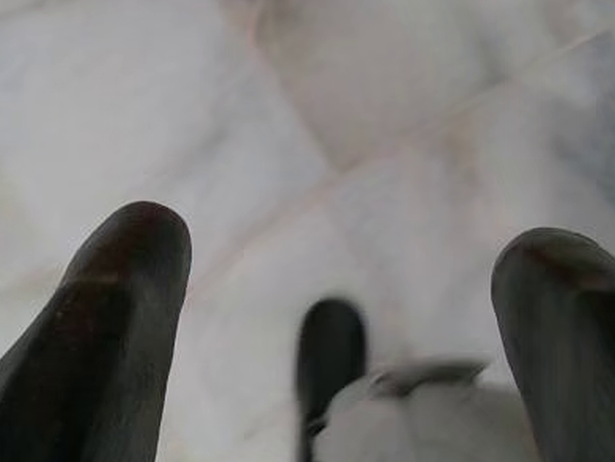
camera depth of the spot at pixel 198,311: 0.64 metres
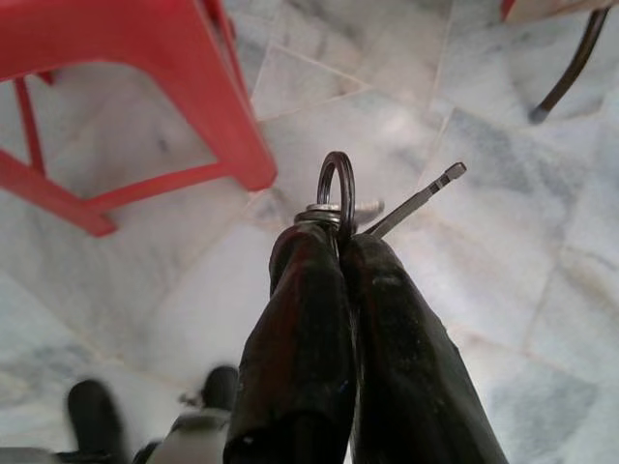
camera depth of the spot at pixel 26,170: 0.44 metres
